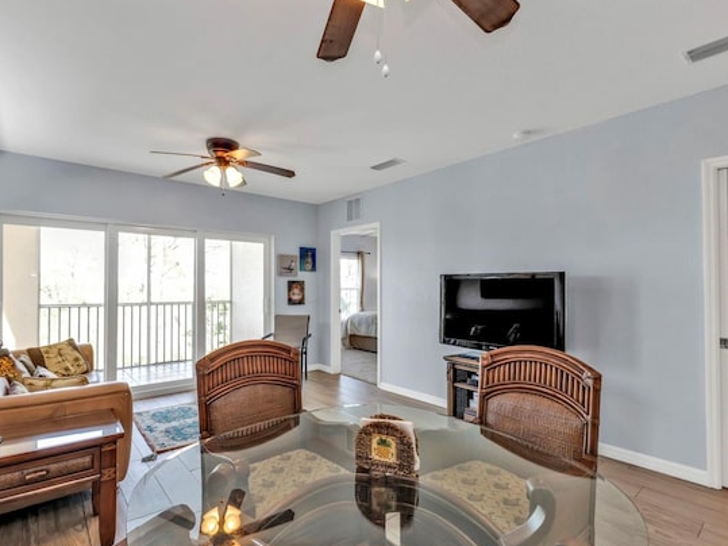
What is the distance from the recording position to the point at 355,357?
23.3 ft

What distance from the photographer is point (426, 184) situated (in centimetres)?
453

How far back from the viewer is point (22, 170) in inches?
147

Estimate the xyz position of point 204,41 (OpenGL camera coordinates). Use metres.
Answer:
(-0.85, 1.23, -2.03)

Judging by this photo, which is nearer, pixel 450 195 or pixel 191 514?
pixel 191 514

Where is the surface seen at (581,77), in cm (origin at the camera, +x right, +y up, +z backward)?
(135, 121, -247)

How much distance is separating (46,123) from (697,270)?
16.2ft

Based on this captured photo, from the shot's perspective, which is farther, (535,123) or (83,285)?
(83,285)

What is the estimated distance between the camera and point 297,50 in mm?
2130

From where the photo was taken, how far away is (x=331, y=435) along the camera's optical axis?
86.3 inches

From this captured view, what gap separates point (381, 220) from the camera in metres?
5.08

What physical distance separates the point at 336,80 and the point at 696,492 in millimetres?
3470

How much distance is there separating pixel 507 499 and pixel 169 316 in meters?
4.49

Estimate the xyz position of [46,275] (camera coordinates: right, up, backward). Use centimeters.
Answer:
(-339, -2, -402)

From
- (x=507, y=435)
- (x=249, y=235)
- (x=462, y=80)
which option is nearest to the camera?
(x=507, y=435)

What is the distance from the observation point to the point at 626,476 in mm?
2787

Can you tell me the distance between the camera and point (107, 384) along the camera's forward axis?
2.42m

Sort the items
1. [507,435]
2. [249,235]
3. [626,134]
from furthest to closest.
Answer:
1. [249,235]
2. [626,134]
3. [507,435]

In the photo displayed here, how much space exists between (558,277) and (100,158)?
14.6 ft

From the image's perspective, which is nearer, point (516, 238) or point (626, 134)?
point (626, 134)

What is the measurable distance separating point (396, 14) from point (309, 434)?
221 cm

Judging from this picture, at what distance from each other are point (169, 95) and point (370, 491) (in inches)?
106

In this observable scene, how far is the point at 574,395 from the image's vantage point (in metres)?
1.71
